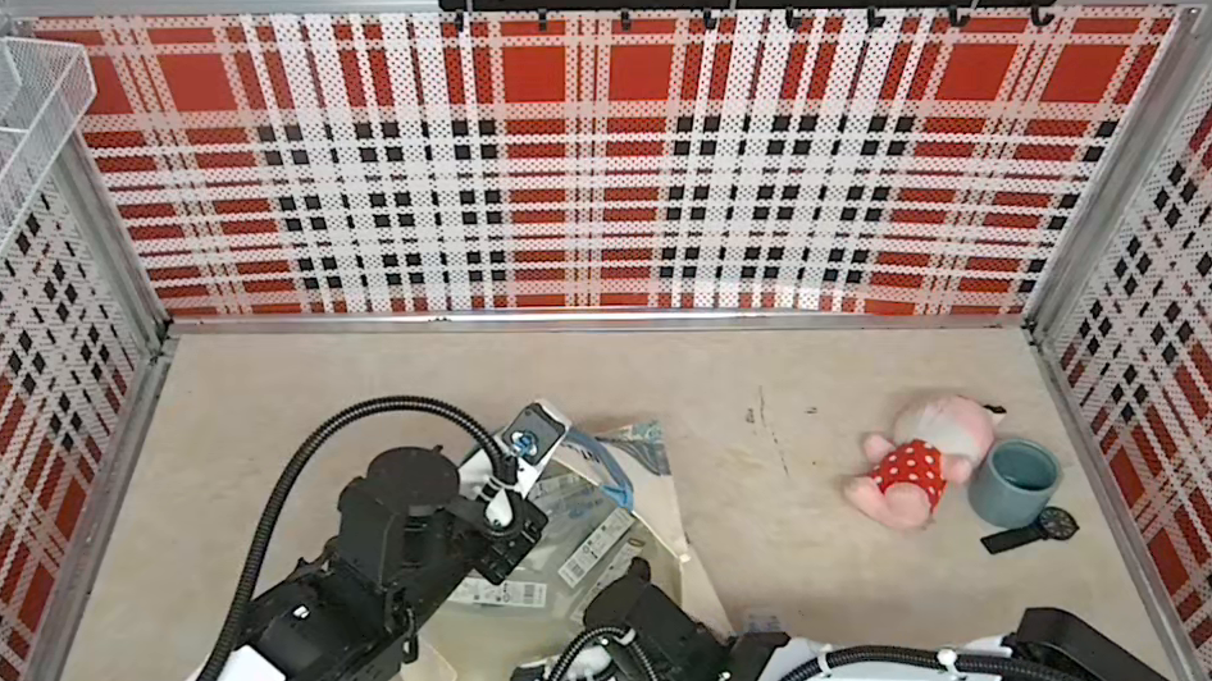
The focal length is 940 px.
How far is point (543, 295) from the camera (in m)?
1.28
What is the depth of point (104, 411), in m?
1.17
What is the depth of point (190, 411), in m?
1.15
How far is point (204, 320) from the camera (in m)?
1.28
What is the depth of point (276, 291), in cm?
125.2
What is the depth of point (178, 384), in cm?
118.8
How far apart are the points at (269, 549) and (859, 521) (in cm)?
68.7
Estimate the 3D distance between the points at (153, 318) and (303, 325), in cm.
19.1
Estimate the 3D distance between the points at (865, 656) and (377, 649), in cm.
30.1
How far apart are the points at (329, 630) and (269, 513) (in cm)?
8.4
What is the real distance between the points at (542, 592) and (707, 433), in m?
0.30
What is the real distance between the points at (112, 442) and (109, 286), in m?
0.20
